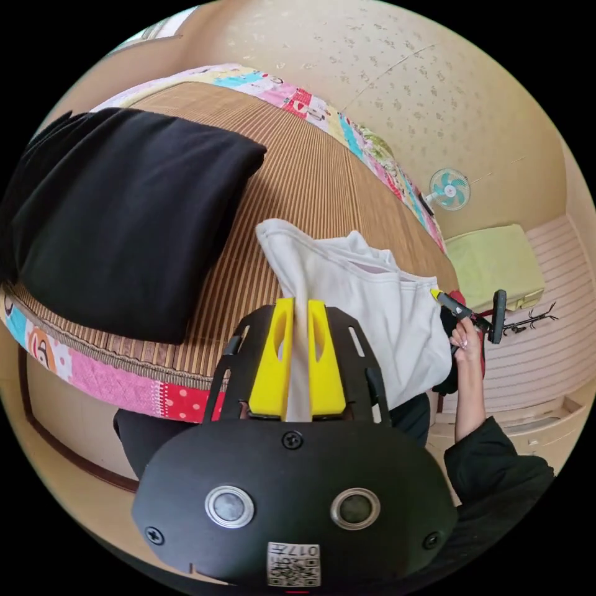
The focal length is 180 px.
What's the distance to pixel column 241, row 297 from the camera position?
19.6 centimetres
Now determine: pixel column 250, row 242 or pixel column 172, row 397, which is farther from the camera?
Pixel column 250, row 242
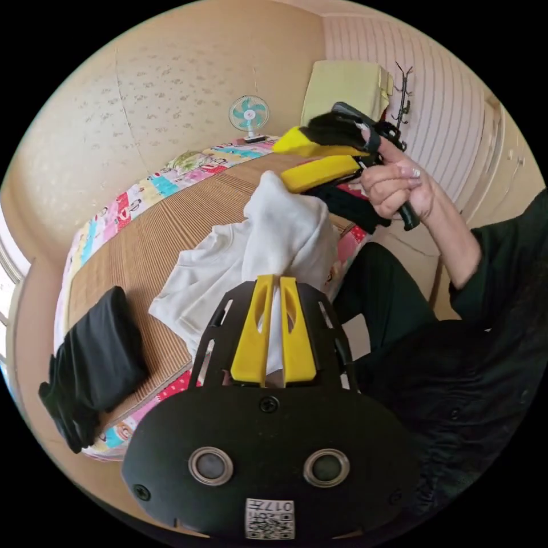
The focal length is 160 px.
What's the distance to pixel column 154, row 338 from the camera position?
31.6 centimetres
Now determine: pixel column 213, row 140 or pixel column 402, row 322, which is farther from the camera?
Pixel column 213, row 140
